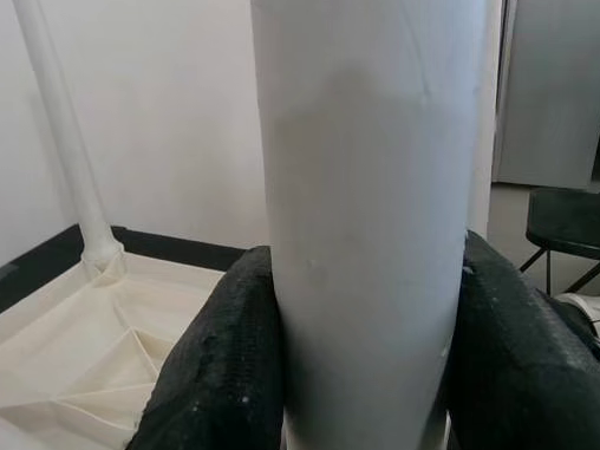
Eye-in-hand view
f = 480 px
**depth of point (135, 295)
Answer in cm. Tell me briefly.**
The distance from the camera to point (135, 295) is 59.8 cm.

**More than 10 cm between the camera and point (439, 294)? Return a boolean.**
false

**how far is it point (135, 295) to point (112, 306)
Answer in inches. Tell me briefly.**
From point (135, 295) to point (112, 306) it is 1.1 in.

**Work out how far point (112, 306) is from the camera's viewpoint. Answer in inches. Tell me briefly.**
Point (112, 306) lies at roughly 23.0 in from the camera.

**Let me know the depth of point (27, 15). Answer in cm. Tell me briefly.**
In this image, the depth of point (27, 15) is roughly 48.1 cm.

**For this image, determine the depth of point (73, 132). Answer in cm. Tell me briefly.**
The z-distance from the camera to point (73, 132) is 54.9 cm.

